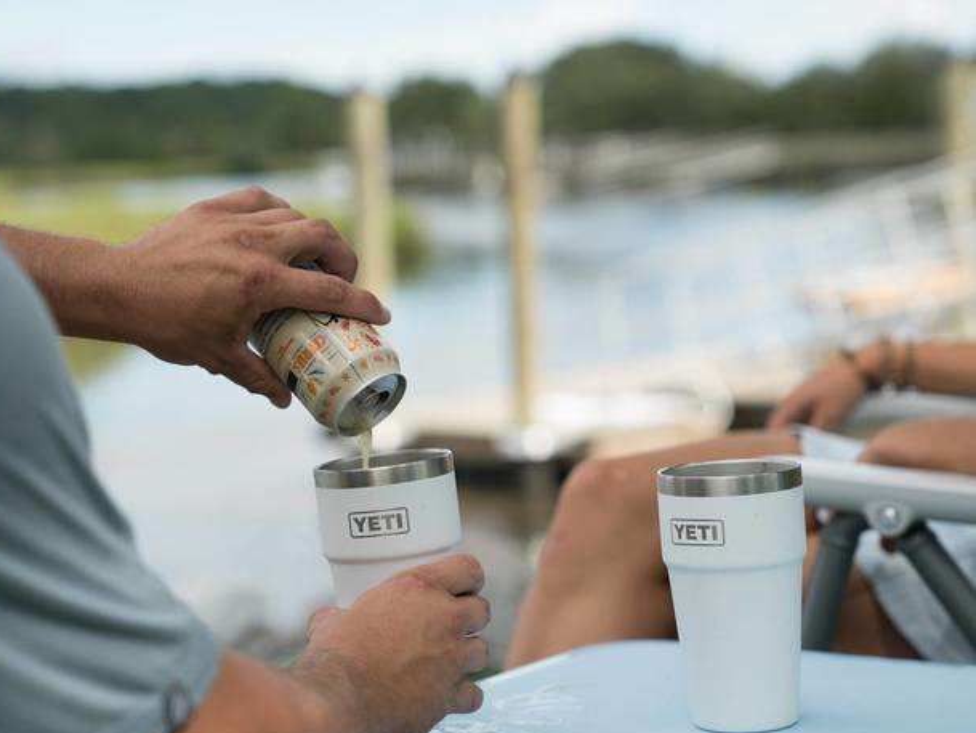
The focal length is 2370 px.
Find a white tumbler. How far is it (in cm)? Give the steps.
Location: (734, 587)
Endpoints: (725, 462), (747, 732)
Size in the image = √((747 - 725)² + (732 - 462)²) = 271 px
Physical size ≈ 15.8 cm
Distance from the camera = focal length × physical size / size in the image = 2370 × 15.8 / 271 = 138.2 cm
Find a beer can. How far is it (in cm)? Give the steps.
Location: (332, 366)
Endpoints: (260, 319), (395, 408)
Size in the image = √((395 - 260)² + (408 - 319)²) = 162 px
Physical size ≈ 9.9 cm
Distance from the camera = focal length × physical size / size in the image = 2370 × 9.9 / 162 = 144.8 cm
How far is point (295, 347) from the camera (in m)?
1.469
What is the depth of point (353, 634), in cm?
138.1
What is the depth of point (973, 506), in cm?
167.2
